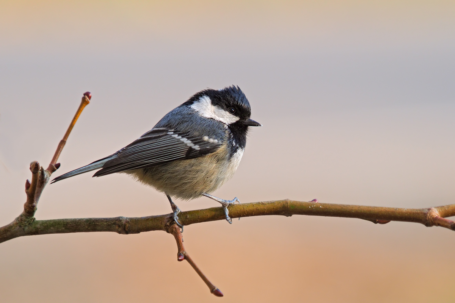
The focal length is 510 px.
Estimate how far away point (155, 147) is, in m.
0.230
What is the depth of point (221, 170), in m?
0.229
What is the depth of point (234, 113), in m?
0.247
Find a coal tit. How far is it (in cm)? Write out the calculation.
Location: (187, 147)
Edges: (52, 182), (252, 120)
Apparent size = √((252 - 52)² + (182 - 120)²) = 209 px
Real size ≈ 9.6 cm
Depth = focal length × real size / apparent size = 510 × 9.6 / 209 = 23.4 cm
